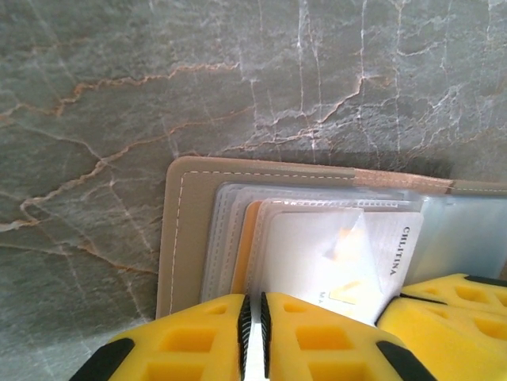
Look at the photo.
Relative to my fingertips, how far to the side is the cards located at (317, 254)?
0.02 meters right

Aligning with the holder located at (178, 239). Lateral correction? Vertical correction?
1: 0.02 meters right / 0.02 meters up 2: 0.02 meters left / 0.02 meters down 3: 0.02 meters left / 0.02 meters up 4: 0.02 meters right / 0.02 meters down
3

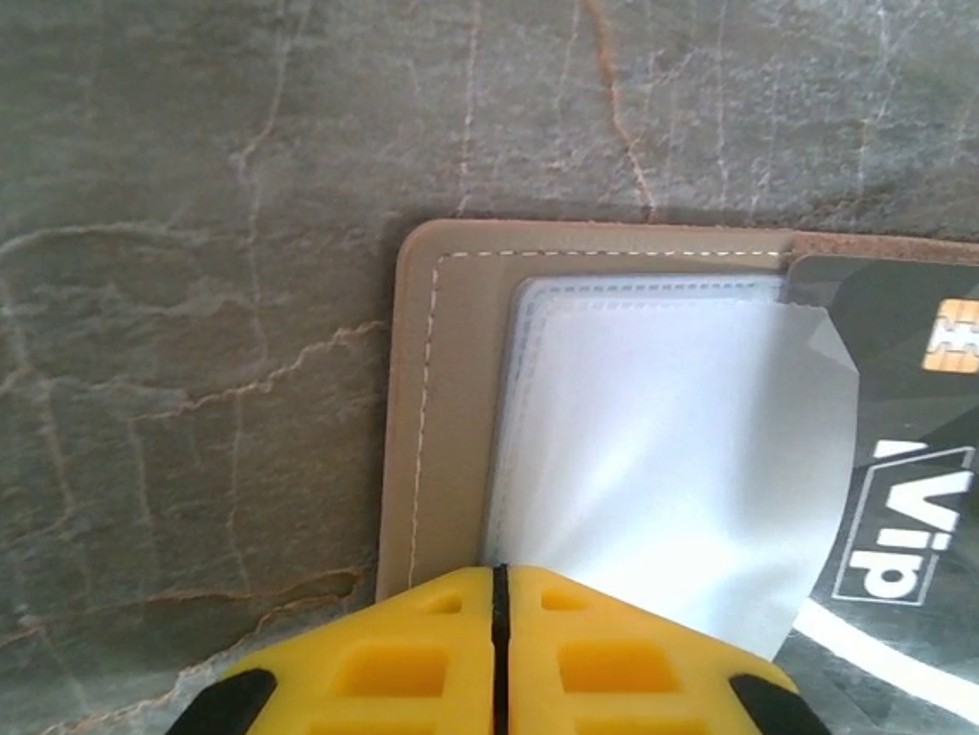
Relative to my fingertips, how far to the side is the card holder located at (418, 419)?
0.01 meters left

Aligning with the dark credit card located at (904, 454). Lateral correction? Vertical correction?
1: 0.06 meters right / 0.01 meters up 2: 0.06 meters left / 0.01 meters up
1

